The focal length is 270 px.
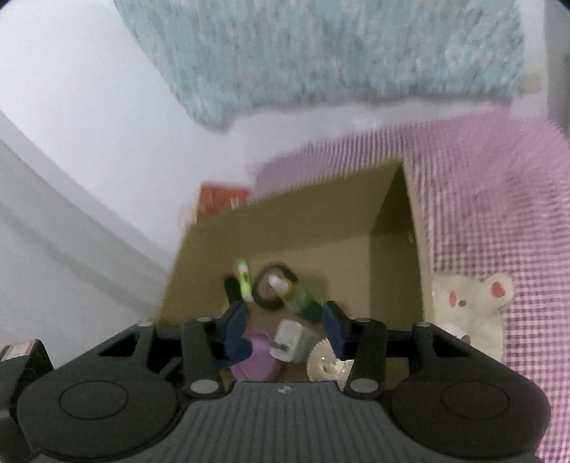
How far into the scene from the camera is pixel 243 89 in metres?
0.900

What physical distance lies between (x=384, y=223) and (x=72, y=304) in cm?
114.3

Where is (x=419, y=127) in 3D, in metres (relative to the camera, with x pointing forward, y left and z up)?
(0.388, -0.221, 0.173)

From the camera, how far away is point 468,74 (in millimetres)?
575

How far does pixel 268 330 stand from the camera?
0.337 meters

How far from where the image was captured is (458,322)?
8.70 inches

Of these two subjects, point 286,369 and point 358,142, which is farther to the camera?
point 358,142

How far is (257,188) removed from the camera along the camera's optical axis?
54.9 cm

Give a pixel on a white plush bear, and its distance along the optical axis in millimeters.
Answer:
[470, 304], 223 millimeters

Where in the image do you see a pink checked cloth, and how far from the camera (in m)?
(506, 212), 0.243 m

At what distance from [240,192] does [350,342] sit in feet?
3.056

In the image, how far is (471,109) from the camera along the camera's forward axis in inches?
26.83

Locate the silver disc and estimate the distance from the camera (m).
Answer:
(326, 363), 0.227 m

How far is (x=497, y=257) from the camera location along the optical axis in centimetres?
22.8

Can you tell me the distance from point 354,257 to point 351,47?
67.1 cm

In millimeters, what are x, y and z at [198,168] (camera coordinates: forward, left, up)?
(1004, 336, 246)

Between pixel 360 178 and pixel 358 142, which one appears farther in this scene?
pixel 358 142

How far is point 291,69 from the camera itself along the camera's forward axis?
78.1 cm

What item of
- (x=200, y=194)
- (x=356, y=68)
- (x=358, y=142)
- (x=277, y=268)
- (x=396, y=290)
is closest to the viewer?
(x=396, y=290)

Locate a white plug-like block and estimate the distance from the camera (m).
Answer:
(288, 340), 0.265 m

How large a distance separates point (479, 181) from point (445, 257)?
121 mm
